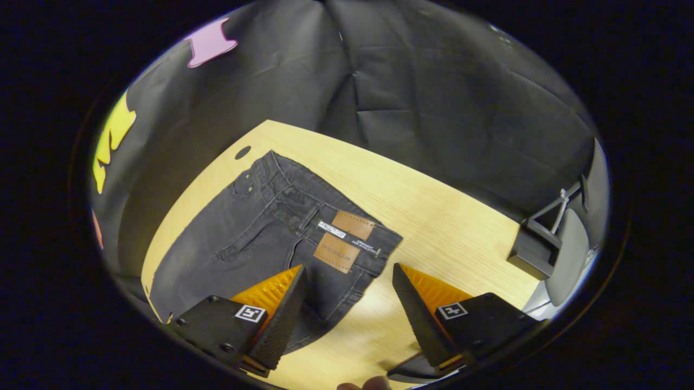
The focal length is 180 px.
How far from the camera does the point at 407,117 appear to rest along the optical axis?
67.9cm

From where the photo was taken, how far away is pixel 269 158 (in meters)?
0.309

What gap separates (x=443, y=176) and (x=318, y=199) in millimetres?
876

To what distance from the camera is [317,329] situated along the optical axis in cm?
11.8

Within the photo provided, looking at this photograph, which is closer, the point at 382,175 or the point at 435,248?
the point at 435,248

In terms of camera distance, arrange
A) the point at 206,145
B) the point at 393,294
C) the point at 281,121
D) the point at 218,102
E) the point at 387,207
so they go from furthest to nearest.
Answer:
the point at 281,121 → the point at 206,145 → the point at 218,102 → the point at 387,207 → the point at 393,294

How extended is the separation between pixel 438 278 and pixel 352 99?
790 mm

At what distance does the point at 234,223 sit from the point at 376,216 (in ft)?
0.679

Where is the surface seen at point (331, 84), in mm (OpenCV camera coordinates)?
(-64, -496, 531)

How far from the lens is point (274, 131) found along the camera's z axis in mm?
406

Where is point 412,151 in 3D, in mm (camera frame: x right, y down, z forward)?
(332, -278, 834)

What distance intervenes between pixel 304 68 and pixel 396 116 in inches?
18.15

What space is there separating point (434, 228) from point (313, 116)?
0.597m

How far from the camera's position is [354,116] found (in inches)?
29.09

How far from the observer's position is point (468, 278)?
120 millimetres

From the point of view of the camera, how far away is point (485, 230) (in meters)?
0.141

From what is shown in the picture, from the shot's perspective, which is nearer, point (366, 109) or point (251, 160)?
point (251, 160)

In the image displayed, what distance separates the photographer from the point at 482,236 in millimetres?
138

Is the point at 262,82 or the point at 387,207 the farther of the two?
the point at 262,82

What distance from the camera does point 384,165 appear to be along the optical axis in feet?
0.756

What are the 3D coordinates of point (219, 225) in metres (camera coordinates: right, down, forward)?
(-0.216, 0.050, 0.234)

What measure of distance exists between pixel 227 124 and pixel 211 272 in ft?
1.586

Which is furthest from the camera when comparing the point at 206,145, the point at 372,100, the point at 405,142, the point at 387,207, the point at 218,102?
the point at 405,142
